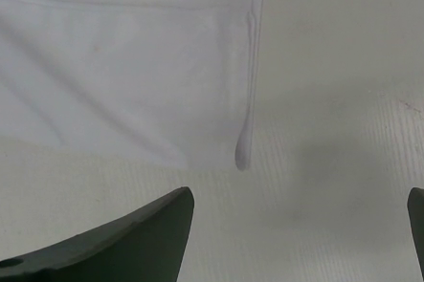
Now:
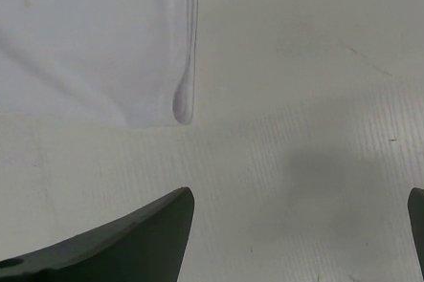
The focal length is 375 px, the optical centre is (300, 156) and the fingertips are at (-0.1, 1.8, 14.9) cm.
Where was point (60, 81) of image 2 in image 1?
[125, 124]
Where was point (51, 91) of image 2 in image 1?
[116, 132]
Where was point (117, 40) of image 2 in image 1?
[180, 87]
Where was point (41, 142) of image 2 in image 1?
[105, 180]
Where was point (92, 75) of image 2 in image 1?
[155, 118]
